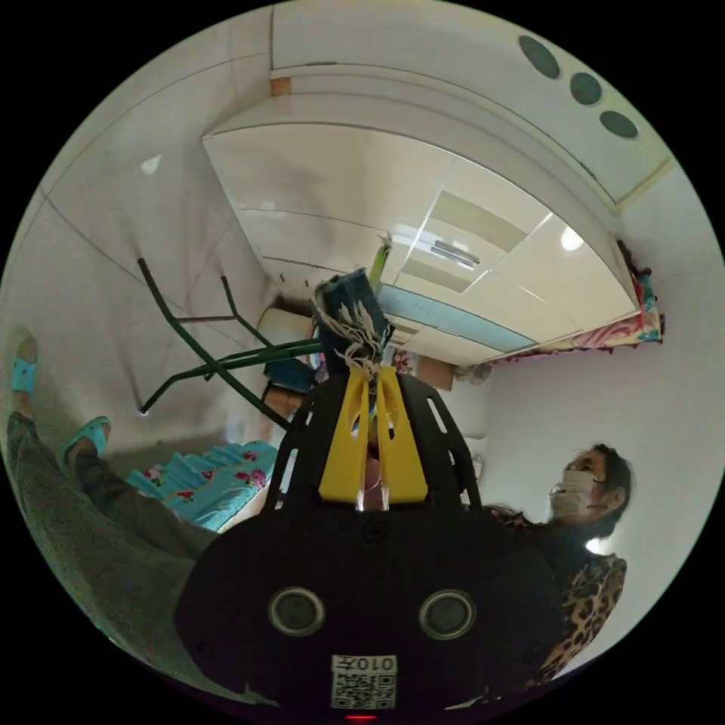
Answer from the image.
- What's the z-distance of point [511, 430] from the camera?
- I'd estimate 93.1 in.
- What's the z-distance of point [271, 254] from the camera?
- I'd estimate 47.1 in.
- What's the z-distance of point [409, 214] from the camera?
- I'd estimate 27.8 in.
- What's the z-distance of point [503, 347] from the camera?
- I'd estimate 69.7 in.
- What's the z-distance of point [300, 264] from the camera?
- I'd estimate 50.0 in.
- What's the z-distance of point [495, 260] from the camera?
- I'd estimate 31.5 in.
